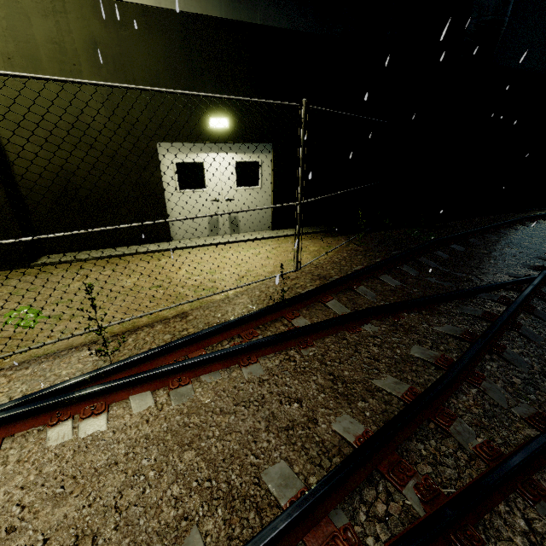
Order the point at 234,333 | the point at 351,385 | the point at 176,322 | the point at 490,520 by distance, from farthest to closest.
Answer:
1. the point at 176,322
2. the point at 234,333
3. the point at 351,385
4. the point at 490,520

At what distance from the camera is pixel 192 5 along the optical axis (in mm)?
5805

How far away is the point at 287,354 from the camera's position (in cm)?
336

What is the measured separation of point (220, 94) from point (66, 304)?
18.8ft

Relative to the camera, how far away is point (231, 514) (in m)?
1.90

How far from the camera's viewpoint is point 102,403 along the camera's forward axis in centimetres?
264

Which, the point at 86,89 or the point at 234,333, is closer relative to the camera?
the point at 234,333

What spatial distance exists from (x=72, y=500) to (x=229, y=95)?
7.66 metres

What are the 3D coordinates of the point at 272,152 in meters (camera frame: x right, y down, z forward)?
(-0.01, -3.39, 7.67)

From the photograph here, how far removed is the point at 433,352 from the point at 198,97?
7093 millimetres

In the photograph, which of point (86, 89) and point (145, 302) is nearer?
point (145, 302)

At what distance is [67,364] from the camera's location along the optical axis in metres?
3.27

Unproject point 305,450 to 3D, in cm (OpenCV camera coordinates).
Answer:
(28, 150, 230)

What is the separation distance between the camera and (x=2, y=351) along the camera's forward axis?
332 cm

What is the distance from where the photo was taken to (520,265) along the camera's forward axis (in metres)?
5.73

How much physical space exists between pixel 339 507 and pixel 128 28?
327 inches

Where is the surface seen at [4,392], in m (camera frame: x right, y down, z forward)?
(-2.81, 1.25, 2.86)

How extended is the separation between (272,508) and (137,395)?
1650 millimetres

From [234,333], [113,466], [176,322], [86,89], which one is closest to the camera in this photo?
[113,466]

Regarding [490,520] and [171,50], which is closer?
[490,520]

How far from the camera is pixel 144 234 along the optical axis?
722cm

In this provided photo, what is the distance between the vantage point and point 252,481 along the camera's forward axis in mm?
2084

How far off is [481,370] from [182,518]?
3.27 metres
